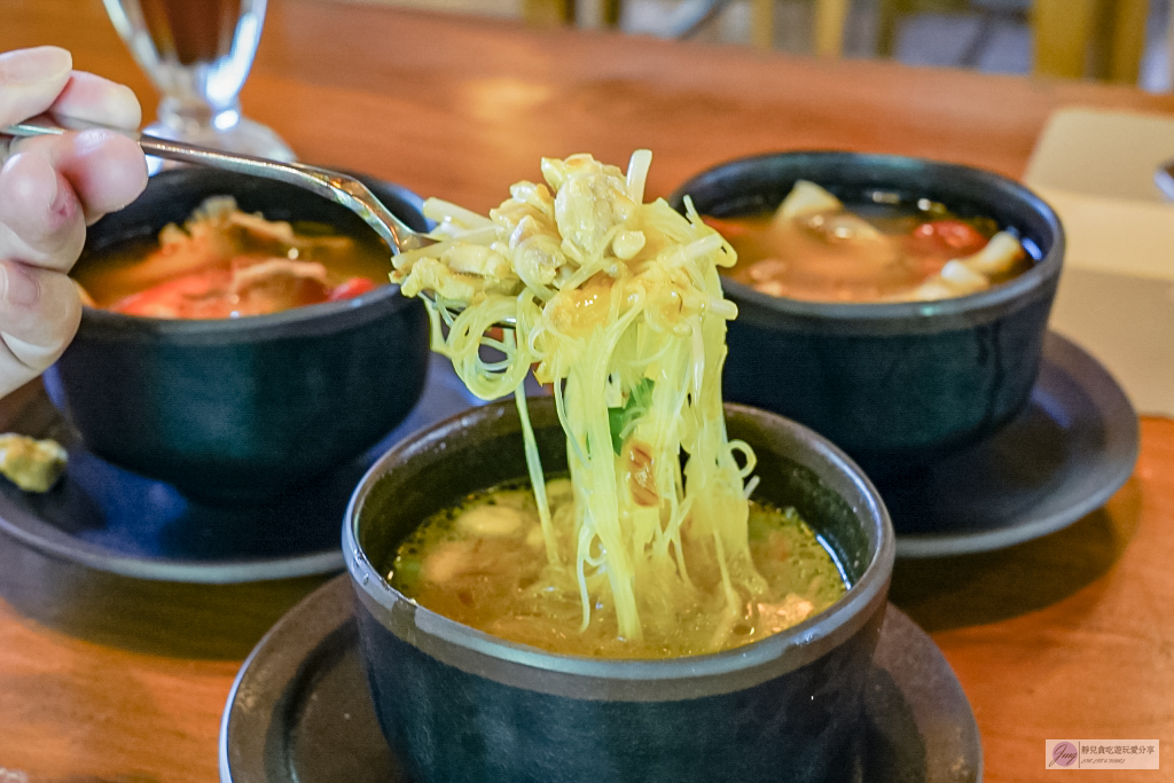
Q1. How long would the black glazed bowl rim seen at [648, 671] be if I held it up to a ruler in cm? No need to be exact. Format: JSON
A1. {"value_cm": 12}

Q2. Would a ruler show the black ceramic bowl seen at [889, 345] as wider than 6.4 cm? Format: JSON
A2. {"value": true}

Q3. which is deeper the black glazed bowl rim seen at [648, 671] or the black plate seen at [1025, 467]
Format: JSON
A3. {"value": "black plate"}

Q4. Give me a length estimate for the red tomato piece seen at [946, 239]. I need it in cm. No need to be exact. Format: JSON
A4. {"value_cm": 3}

Q5. distance from the red tomato piece seen at [946, 239] to the black glazed bowl rim seen at [648, 671] in cm? No need to be exact. Format: JSON
A5. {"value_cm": 28}

Q6. Tell me the distance from the viewpoint to the black ceramic bowl seen at [889, 345]. I need it in cm. No need to be exact. Format: JSON
A6. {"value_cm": 53}

